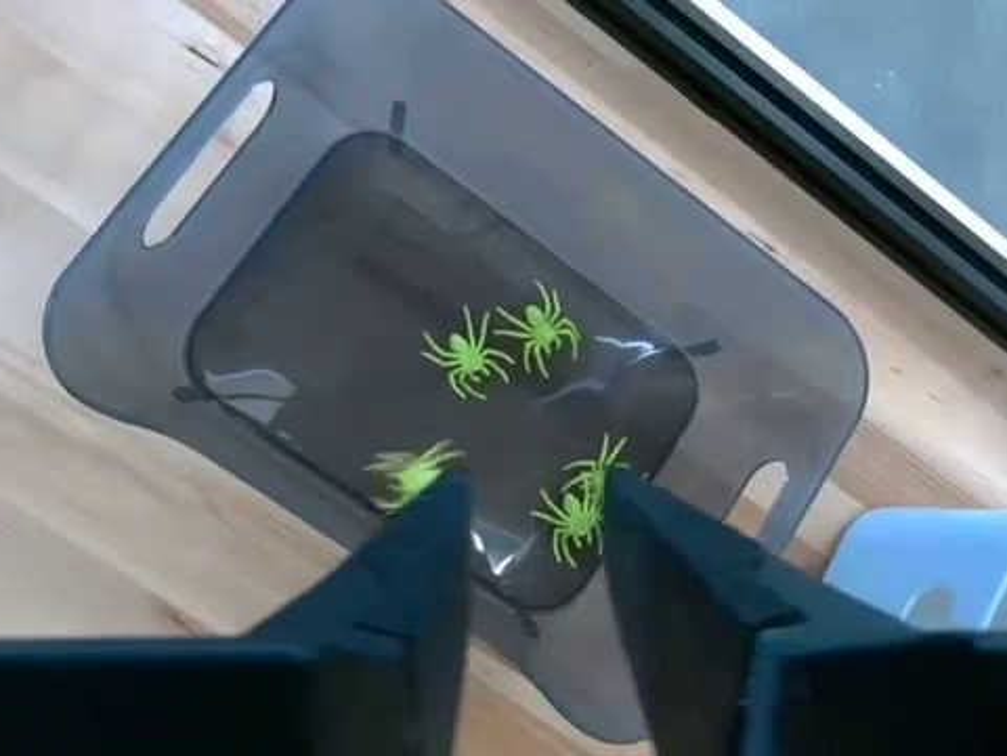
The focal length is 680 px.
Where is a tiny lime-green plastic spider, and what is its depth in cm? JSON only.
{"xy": [575, 517], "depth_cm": 26.1}
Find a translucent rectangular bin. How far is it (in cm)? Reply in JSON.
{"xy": [424, 202], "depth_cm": 25.8}
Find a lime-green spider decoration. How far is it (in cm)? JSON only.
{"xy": [466, 358], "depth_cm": 25.7}
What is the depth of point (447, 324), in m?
0.257
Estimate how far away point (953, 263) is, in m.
0.286
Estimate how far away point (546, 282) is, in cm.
26.5
